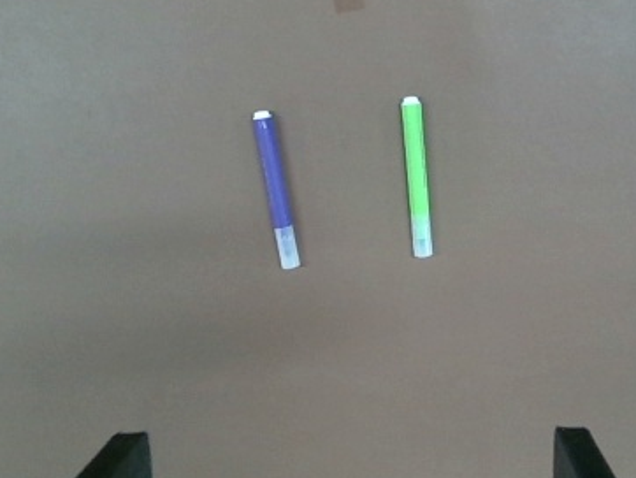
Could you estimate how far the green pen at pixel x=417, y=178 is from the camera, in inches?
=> Depth: 21.8 in.
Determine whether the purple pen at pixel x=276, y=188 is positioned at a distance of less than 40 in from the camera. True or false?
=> True.
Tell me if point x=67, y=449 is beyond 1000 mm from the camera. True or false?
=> False.
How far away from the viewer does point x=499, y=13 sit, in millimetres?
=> It's roughly 522 mm from the lens.
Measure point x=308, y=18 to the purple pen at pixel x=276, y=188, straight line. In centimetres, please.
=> They're about 14.2 cm apart.
